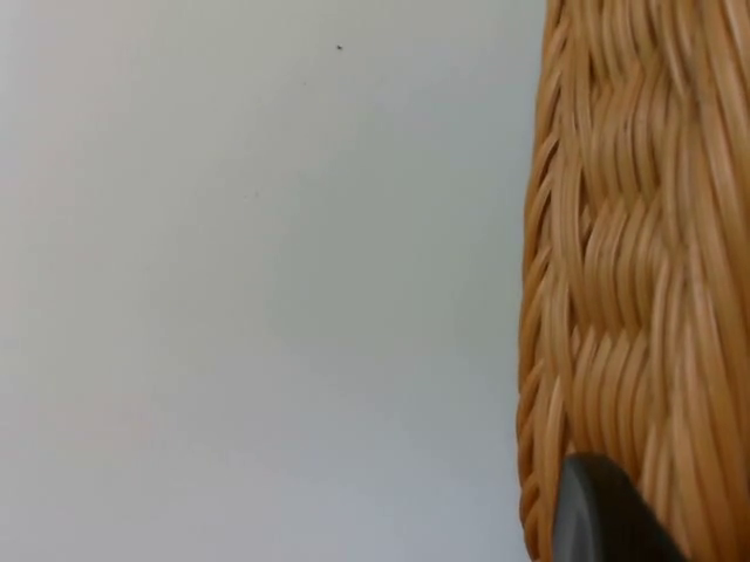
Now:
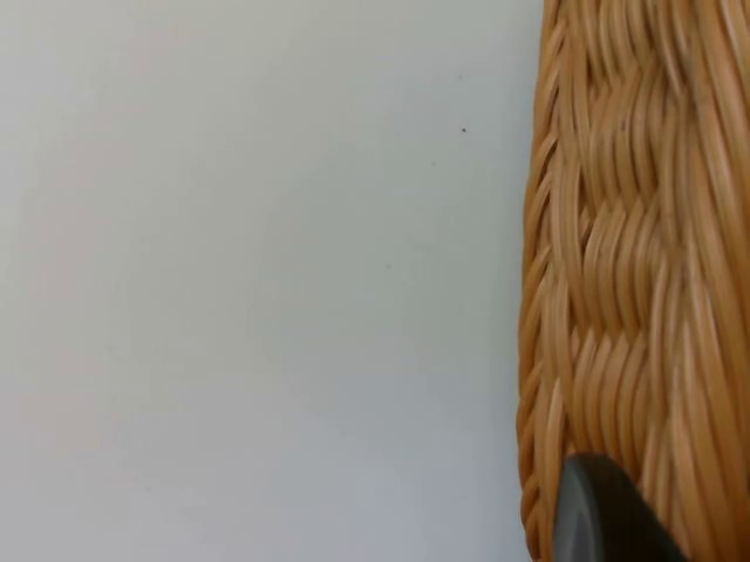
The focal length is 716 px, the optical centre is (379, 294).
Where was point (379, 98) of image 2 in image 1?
[226, 25]
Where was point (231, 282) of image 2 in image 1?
[49, 220]
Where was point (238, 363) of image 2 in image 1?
[58, 309]
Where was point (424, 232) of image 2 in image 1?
[282, 171]
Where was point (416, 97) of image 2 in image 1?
[271, 25]
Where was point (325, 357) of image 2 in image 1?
[164, 304]
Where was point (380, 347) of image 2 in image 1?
[230, 294]
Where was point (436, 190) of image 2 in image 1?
[296, 126]
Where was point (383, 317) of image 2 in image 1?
[234, 263]
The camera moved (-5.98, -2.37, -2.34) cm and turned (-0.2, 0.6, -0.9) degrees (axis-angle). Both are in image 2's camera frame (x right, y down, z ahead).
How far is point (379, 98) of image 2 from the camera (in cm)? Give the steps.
Same point in image 1: (226, 25)
Lens distortion: small
Without the rotation = (226, 25) rotated by (0.2, -0.6, 0.9) degrees = (222, 19)
Shift in x = 222 − 379 = -157 px
Pixels from centre = 222 − 379 = -157 px
Depth = (focal length × move right − pixels from centre × move ahead) / shift = (716 × (-5.98) − (-157) × (-2.34)) / (-157) = (-4281.68 − 367.38) / (-157) = -4649.06 / (-157) = 29.6 cm
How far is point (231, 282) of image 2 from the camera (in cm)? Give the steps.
Same point in image 1: (49, 220)
Lens distortion: small
Without the rotation = (49, 220) rotated by (0.2, -0.6, 0.9) degrees = (41, 212)
Shift in x = 41 − 231 = -190 px
Pixels from centre = 41 − 379 = -338 px
Depth = (focal length × move right − pixels from centre × move ahead) / shift = (716 × (-5.98) − (-338) × (-2.34)) / (-190) = (-4281.68 − 790.92) / (-190) = -5072.6 / (-190) = 26.7 cm
